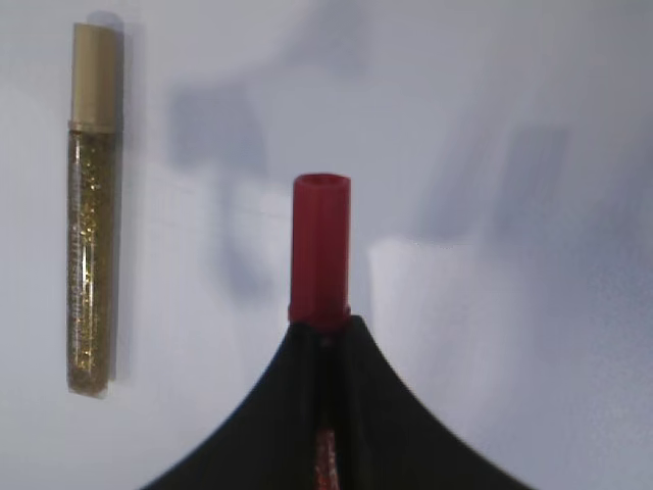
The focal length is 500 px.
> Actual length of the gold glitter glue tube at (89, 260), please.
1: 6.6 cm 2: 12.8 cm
2
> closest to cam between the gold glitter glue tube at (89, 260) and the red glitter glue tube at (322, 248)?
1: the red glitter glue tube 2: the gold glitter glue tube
1
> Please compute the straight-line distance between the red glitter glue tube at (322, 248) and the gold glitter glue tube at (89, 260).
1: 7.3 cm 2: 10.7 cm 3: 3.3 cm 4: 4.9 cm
2
